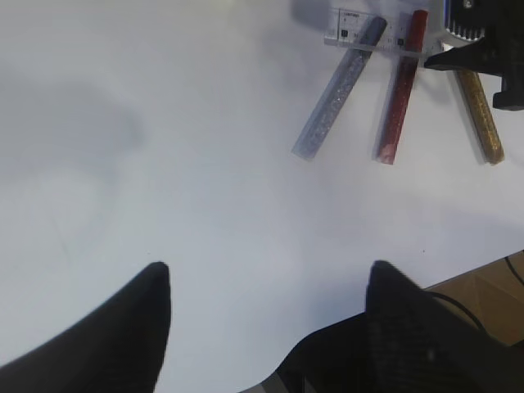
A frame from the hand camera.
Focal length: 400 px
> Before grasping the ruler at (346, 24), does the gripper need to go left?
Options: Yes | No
No
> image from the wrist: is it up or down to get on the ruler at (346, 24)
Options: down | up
up
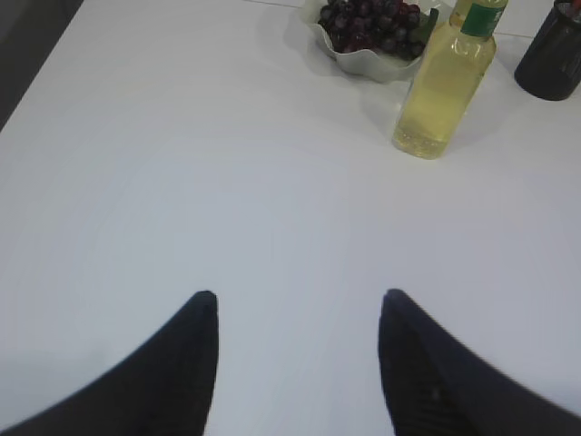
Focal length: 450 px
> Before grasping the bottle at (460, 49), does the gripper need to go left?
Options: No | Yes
No
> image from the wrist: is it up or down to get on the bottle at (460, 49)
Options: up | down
up
